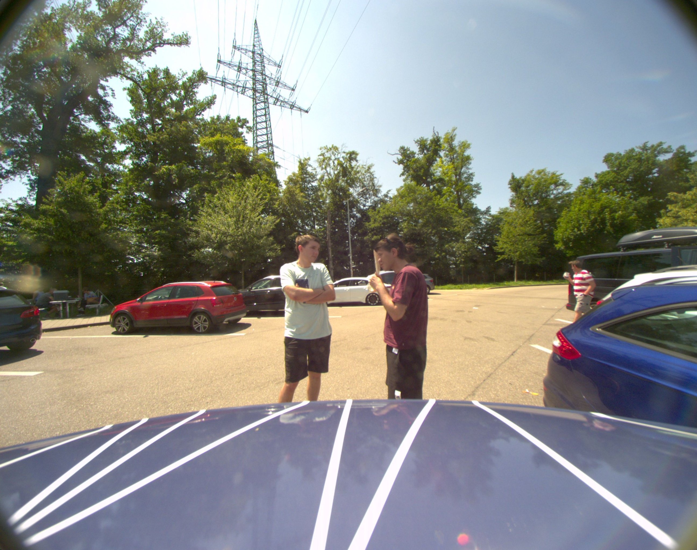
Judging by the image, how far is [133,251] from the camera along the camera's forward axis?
64.7ft

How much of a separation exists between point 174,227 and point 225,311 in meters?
18.4

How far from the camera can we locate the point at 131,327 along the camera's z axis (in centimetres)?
700

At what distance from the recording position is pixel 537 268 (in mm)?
35757

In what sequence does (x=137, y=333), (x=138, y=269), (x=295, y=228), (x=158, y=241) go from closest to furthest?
(x=137, y=333)
(x=138, y=269)
(x=158, y=241)
(x=295, y=228)

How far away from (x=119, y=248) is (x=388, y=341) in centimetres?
1627

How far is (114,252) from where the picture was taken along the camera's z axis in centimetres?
1286

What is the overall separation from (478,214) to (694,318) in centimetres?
4403

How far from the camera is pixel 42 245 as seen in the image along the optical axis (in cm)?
1080

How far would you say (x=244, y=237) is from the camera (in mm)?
15327

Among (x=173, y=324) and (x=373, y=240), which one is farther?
(x=373, y=240)

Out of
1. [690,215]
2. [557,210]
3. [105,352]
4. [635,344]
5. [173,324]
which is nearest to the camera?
[635,344]

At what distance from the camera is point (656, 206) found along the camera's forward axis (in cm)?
4537

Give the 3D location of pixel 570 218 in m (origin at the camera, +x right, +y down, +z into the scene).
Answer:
(23.91, -6.41, 26.52)

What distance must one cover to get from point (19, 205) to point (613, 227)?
164 feet

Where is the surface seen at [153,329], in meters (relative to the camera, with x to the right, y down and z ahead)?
(-5.57, 1.46, 6.94)

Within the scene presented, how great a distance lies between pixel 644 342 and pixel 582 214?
32298 millimetres

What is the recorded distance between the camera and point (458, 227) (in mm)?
25123

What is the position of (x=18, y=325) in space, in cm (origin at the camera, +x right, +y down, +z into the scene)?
(-708, 103, 523)

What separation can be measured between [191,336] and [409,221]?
1060 inches

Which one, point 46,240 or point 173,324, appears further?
point 46,240

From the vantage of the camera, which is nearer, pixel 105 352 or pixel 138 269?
pixel 105 352

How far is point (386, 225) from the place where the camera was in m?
33.1
